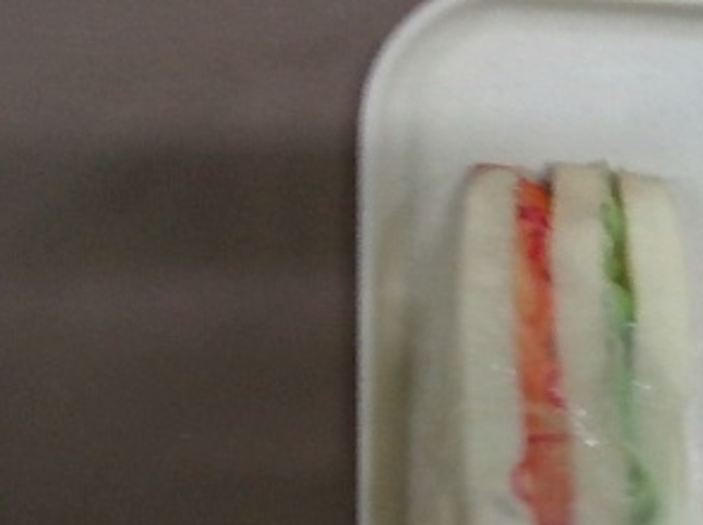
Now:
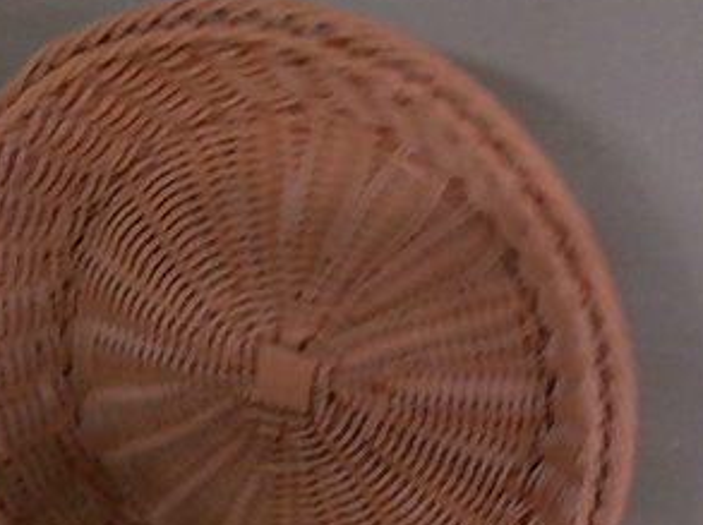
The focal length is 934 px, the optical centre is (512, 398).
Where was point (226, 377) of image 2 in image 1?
out of view
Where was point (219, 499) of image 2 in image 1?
out of view
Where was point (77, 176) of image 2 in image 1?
out of view
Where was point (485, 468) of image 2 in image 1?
out of view
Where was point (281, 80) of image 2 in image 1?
out of view
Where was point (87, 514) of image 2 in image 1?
out of view
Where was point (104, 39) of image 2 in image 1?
out of view
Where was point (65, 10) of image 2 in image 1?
out of view
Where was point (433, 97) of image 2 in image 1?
out of view
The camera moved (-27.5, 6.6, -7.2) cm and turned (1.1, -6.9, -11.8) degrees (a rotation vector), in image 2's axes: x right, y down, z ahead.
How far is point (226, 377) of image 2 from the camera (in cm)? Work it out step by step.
In image 1: out of view, so can't triangulate
Depth by eye ≈ 40.0 cm
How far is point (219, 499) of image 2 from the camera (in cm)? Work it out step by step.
In image 1: out of view, so can't triangulate
Depth by eye ≈ 42.1 cm
